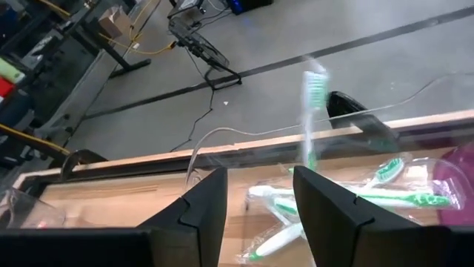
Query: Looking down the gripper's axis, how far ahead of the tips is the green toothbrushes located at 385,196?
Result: About 3.4 in
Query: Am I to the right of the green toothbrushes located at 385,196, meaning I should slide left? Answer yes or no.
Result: No
